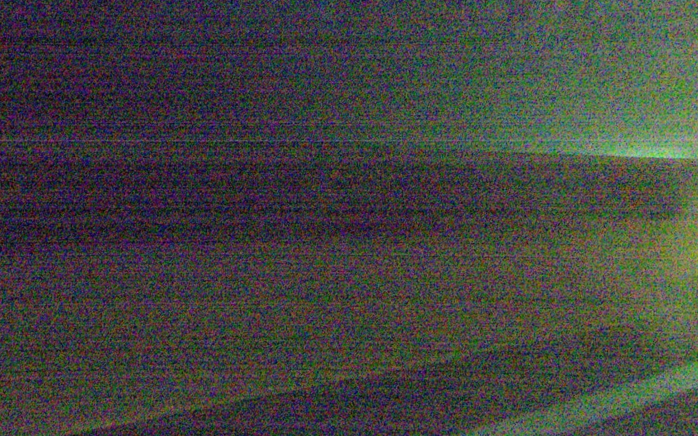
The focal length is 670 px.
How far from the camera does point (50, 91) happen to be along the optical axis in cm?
3180

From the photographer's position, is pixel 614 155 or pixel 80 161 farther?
pixel 614 155

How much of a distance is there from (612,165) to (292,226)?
22.8 ft

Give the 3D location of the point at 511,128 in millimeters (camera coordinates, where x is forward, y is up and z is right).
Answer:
(58010, 7154, 12993)

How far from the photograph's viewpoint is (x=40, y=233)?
3880 millimetres

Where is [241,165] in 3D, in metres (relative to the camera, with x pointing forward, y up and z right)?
(6.26, 0.47, -1.01)

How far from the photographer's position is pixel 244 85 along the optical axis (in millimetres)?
41646

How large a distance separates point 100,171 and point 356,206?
90.6 inches

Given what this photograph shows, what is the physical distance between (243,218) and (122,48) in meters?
35.4

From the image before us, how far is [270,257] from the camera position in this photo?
4.67 metres

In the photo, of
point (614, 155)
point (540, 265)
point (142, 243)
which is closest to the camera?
point (142, 243)

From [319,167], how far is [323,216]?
3.92 feet

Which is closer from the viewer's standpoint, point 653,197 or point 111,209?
point 111,209

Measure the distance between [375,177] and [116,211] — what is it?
9.89ft

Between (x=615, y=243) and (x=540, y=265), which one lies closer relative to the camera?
(x=540, y=265)

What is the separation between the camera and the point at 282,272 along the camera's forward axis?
4.69 metres

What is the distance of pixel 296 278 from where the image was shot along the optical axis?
4.75 m

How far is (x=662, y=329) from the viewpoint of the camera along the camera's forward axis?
735cm

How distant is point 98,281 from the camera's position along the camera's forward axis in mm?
3814

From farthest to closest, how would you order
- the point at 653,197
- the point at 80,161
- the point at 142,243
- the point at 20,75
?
1. the point at 20,75
2. the point at 653,197
3. the point at 80,161
4. the point at 142,243

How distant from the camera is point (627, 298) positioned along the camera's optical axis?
7.38 m

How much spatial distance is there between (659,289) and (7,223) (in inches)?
262

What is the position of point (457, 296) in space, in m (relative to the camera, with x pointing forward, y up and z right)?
(5.90, -0.61, 0.86)
